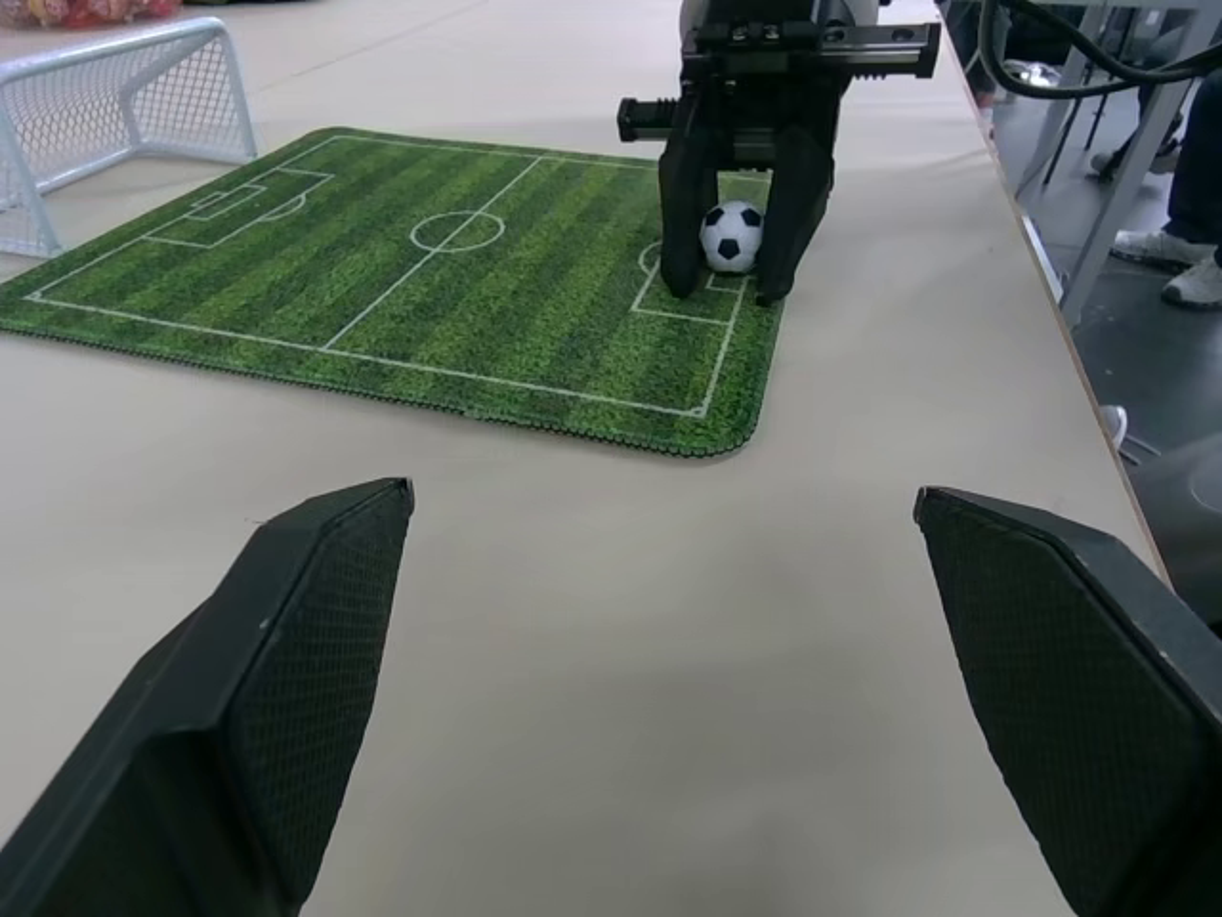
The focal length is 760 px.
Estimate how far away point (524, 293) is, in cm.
23.2
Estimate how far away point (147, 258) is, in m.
0.248
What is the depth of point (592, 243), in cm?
26.1
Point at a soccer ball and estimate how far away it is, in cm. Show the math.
Position in the image: (732, 234)
Endpoints: (732, 201), (732, 272)
Size in the image = 272 − 201 = 71 px
Actual size ≈ 2.1 cm
Depth = focal length × actual size ÷ size in the image = 760 × 2.1 ÷ 71 = 22.5 cm
